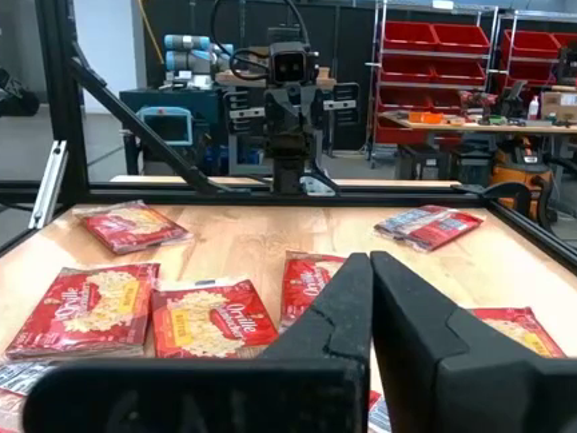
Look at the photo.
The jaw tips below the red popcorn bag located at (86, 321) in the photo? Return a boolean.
false
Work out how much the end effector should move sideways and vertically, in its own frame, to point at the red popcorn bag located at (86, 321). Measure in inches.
left 9.1 inches, down 7.6 inches
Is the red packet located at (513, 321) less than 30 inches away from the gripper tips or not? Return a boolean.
true
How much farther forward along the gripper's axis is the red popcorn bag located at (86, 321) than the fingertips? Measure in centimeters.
23.1 centimeters
